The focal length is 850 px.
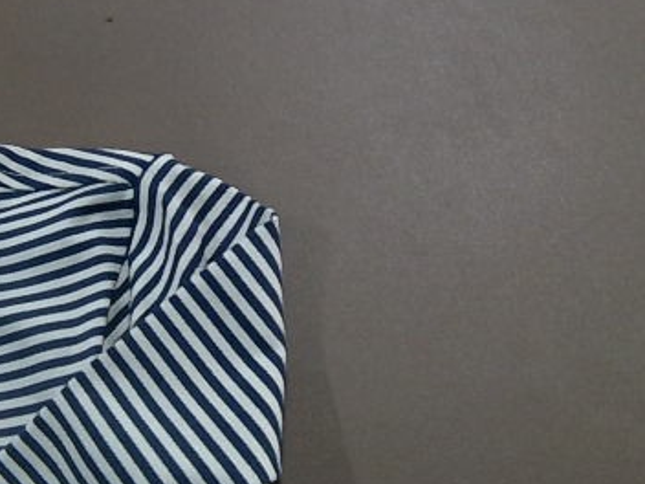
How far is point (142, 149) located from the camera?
0.970 ft

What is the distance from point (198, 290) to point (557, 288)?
4.25 inches

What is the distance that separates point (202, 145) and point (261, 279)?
0.195ft

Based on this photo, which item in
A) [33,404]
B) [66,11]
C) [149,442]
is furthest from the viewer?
[66,11]

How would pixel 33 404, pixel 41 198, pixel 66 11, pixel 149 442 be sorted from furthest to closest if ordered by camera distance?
pixel 66 11 → pixel 41 198 → pixel 33 404 → pixel 149 442

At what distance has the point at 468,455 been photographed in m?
0.247

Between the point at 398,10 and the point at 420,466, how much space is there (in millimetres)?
156

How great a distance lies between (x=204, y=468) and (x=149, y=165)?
10.1 centimetres

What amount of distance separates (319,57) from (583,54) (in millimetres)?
86

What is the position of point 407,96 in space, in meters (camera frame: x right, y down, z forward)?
(0.028, -0.049, 0.290)

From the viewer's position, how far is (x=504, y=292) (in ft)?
0.864

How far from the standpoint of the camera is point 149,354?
257mm

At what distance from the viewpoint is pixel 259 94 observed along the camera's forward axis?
11.71 inches

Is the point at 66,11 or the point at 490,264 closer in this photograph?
the point at 490,264

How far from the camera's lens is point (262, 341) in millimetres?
257

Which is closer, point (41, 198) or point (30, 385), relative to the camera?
point (30, 385)

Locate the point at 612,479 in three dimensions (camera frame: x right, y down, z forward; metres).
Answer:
(0.079, 0.065, 0.241)

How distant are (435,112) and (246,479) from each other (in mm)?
134

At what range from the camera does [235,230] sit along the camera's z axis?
0.895 ft

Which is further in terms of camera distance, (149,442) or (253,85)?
(253,85)

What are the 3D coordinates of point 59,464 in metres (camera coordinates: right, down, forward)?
(-0.080, 0.068, 0.250)

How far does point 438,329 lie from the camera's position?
10.29 inches

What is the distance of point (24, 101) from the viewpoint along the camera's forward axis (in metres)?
0.308
